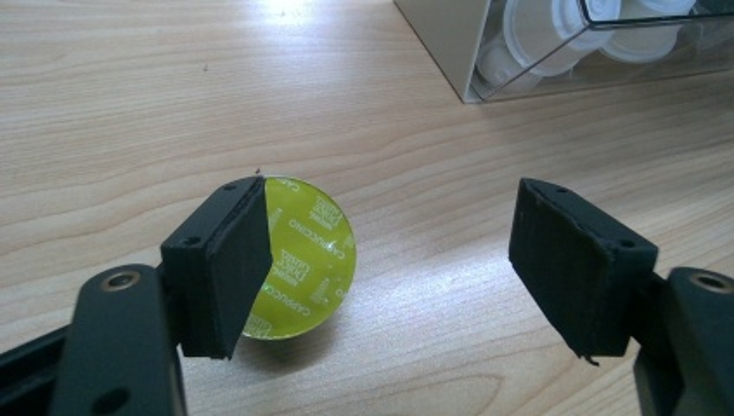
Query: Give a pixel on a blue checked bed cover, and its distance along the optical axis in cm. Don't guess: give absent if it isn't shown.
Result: absent
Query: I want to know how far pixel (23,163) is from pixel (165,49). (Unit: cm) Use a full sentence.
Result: The direct distance between pixel (23,163) and pixel (165,49) works out to 10.1 centimeters.
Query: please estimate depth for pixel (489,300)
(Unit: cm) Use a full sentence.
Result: In camera coordinates, pixel (489,300) has a depth of 16.2 centimeters.
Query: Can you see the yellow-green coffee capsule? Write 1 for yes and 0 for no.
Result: 1
